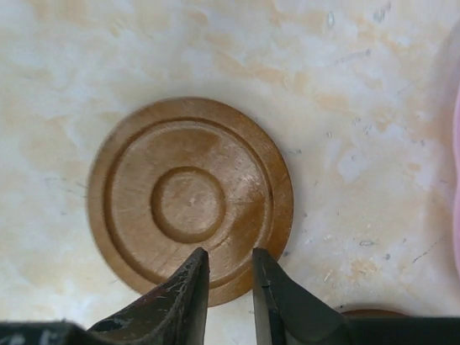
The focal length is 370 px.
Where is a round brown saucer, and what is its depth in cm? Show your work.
Pixel: (190, 191)
Endpoints: (89, 181), (292, 216)
Size in pixels = sqrt((292 - 89)**2 + (216 - 181)**2) = 206 px
Actual size ~ 10.8 cm
Depth = focal length * actual size / size in pixels = 370 * 10.8 / 206 = 19.4 cm
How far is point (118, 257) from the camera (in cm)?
19.5
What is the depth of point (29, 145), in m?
0.206
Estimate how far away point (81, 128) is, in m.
0.202
